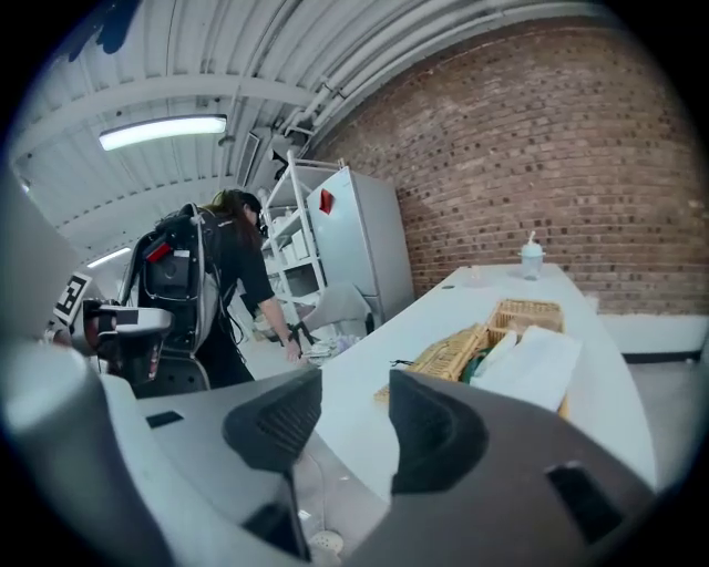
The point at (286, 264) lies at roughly 82 inches from the camera.
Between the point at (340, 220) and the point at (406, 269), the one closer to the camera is the point at (340, 220).
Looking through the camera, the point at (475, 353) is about 8 inches away.
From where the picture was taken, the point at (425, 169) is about 44 inches away.
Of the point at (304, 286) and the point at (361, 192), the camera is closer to the point at (361, 192).
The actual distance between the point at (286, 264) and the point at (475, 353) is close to 87 inches.
